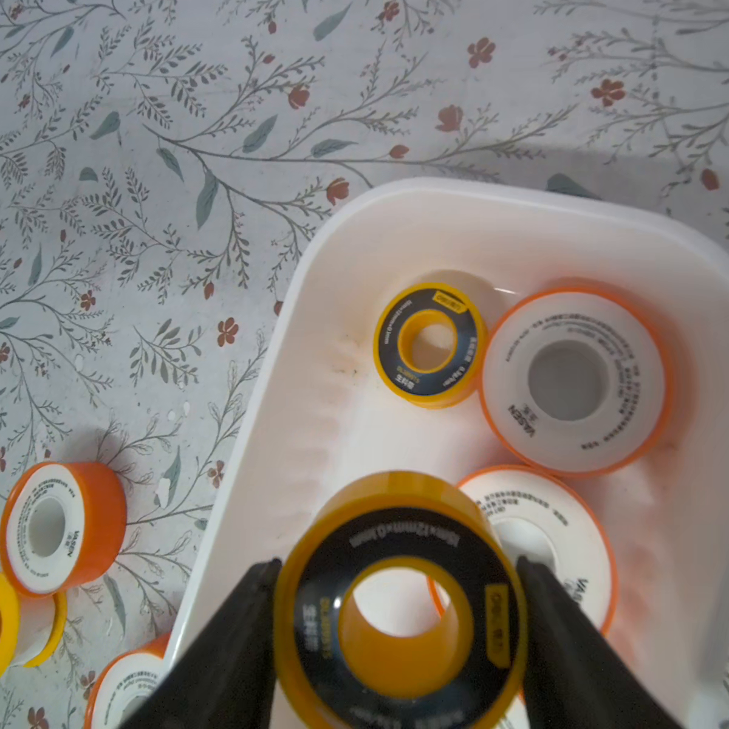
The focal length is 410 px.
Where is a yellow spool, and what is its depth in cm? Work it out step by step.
Position in the image: (359, 677)
Opposite edges: (274, 600), (524, 600)
Size in pixels = 524 − 274 = 250 px
True size ≈ 4.8 cm
Depth = focal length × true size ÷ size in pixels = 410 × 4.8 ÷ 250 = 7.9 cm
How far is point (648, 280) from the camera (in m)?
0.150
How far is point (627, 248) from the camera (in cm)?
14.2
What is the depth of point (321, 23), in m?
0.276
